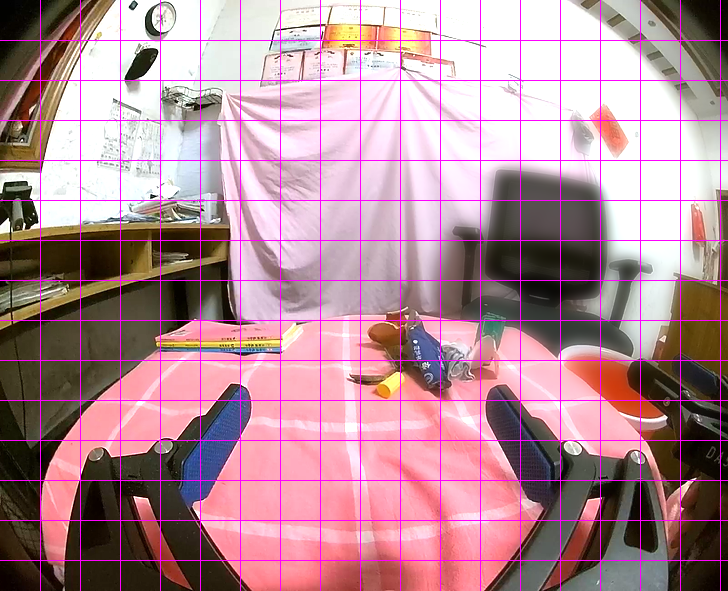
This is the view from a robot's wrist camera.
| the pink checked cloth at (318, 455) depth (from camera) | 182 millimetres. |
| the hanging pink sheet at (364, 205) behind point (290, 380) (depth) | 833 millimetres. |
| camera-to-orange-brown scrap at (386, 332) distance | 361 millimetres. |
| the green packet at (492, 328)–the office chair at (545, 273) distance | 779 millimetres. |
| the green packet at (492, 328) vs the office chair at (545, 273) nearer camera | The green packet. |
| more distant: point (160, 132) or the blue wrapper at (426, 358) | Point (160, 132). |
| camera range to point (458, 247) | 1138 millimetres. |
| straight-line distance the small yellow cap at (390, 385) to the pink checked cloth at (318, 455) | 100 millimetres. |
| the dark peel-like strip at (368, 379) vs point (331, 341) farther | Point (331, 341). |
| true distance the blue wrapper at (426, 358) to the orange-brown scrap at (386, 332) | 92 millimetres. |
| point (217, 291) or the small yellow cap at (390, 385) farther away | Point (217, 291). |
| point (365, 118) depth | 1016 millimetres. |
